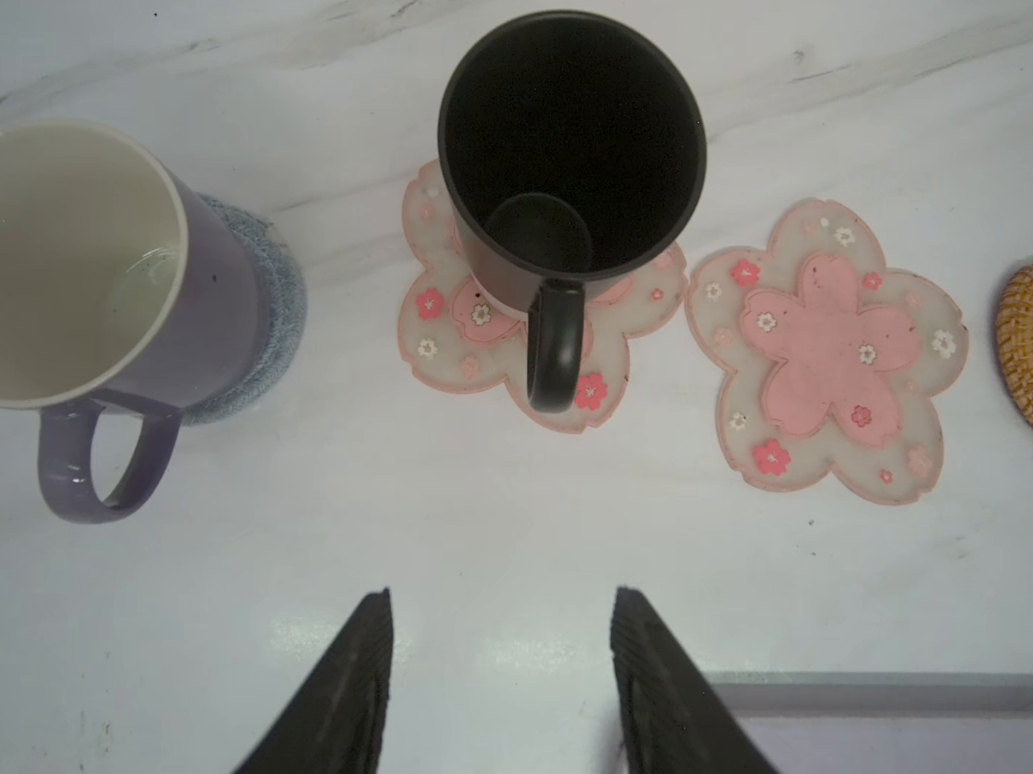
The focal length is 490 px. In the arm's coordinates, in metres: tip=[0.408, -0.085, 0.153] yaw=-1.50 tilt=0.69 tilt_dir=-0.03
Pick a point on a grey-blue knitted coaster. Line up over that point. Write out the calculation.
Grey-blue knitted coaster: at (282, 294)
Going straight down, the gripper lands at: (481, 526)
Gap right in the image: about -0.098 m
Gap up in the image: about 0.103 m
Image right, in the arm's axes = (cos(yaw), sin(yaw)) = (cos(-1.50), sin(-1.50)) = (0.071, -0.997)
Image up, in the arm's axes = (-sin(yaw), cos(yaw)) = (0.997, 0.071)
Move = gap right * image right + gap up * image up = -0.098 * (0.071, -0.997) + 0.103 * (0.997, 0.071) = (0.096, 0.105) m
New position = tip + move = (0.408, -0.085) + (0.096, 0.105) = (0.504, 0.020) m
Length of the move = sqrt(0.096^2 + 0.105^2) = 0.142 m
Lined up to begin with (within 0.02 m)? 0.142 >= 0.02, so no
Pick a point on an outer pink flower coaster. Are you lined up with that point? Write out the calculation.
Outer pink flower coaster: at (440, 341)
Going straight down, the gripper lands at: (481, 526)
Gap right in the image: about -0.021 m
Gap up in the image: about 0.083 m
Image right, in the arm's axes = (cos(yaw), sin(yaw)) = (cos(-1.50), sin(-1.50)) = (0.071, -0.997)
Image up, in the arm's axes = (-sin(yaw), cos(yaw)) = (0.997, 0.071)
Move = gap right * image right + gap up * image up = -0.021 * (0.071, -0.997) + 0.083 * (0.997, 0.071) = (0.081, 0.027) m
New position = tip + move = (0.408, -0.085) + (0.081, 0.027) = (0.489, -0.058) m
Length of the move = sqrt(0.081^2 + 0.027^2) = 0.085 m
Lined up (within 0.02 m)? 0.085 >= 0.02, so no
